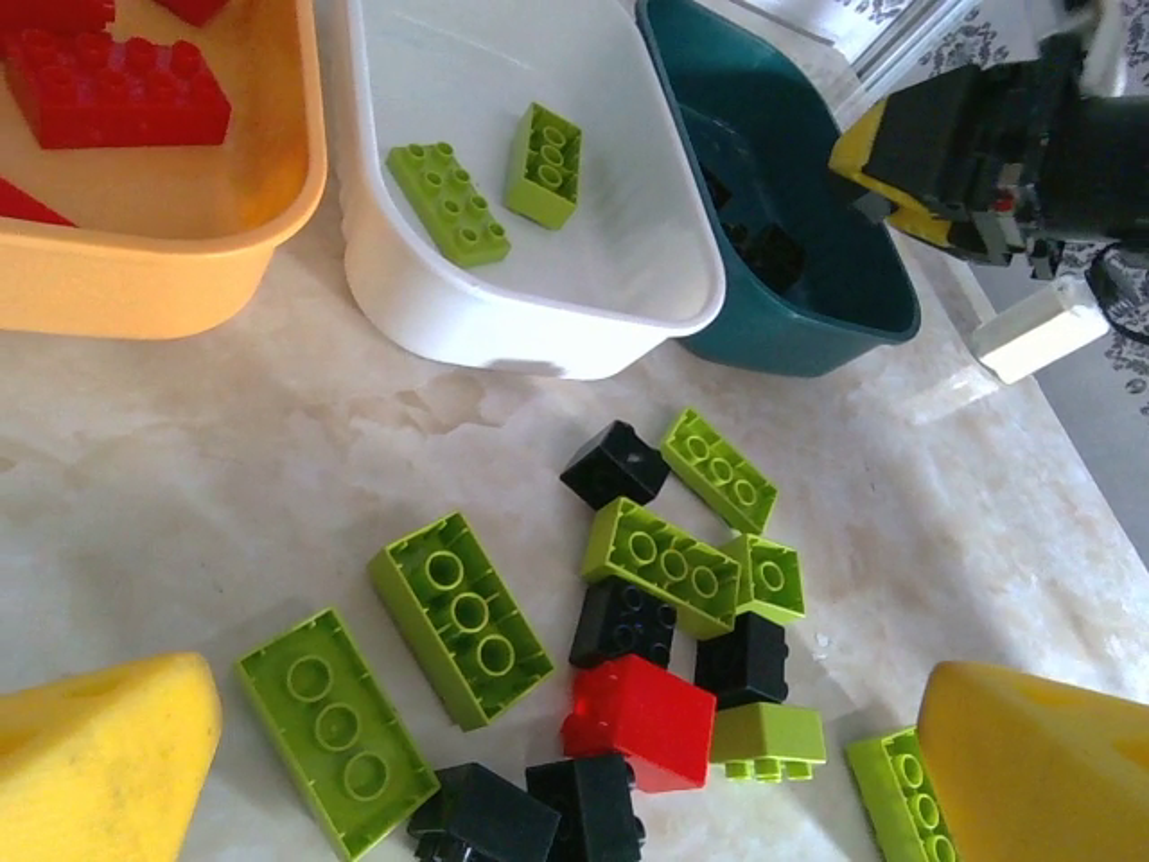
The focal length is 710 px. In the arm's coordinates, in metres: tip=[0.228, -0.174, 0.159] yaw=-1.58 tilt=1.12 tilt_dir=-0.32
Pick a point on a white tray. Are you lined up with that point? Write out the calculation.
White tray: at (636, 259)
Spot straight below the gripper: (300, 794)
Error right in the picture: about 0.111 m
Error up in the picture: about 0.249 m
Picture right, in the arm's axes = (cos(yaw), sin(yaw)) = (cos(-1.58), sin(-1.58)) = (-0.009, -1.000)
Picture up, in the arm's axes = (-sin(yaw), cos(yaw)) = (1.000, -0.009)
Move = error right * picture right + error up * picture up = 0.111 * (-0.009, -1.000) + 0.249 * (1.000, -0.009) = (0.248, -0.113) m
New position = tip + move = (0.228, -0.174) + (0.248, -0.113) = (0.476, -0.287) m
Distance to move = sqrt(0.248^2 + (-0.113)^2) = 0.273 m
Lined up (within 0.02 m)? 0.273 >= 0.02, so no
